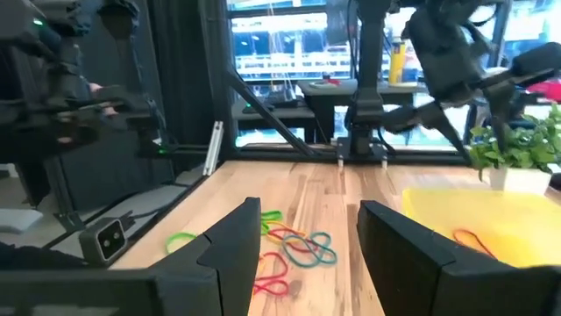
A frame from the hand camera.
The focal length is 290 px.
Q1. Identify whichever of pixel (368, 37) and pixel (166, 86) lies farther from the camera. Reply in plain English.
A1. Pixel (166, 86).

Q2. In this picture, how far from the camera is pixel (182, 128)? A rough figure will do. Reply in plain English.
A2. About 2514 mm from the camera.

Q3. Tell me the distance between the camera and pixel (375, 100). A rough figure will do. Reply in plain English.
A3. I'd estimate 657 mm.

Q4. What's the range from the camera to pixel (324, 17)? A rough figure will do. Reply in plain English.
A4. 3070 mm or so.

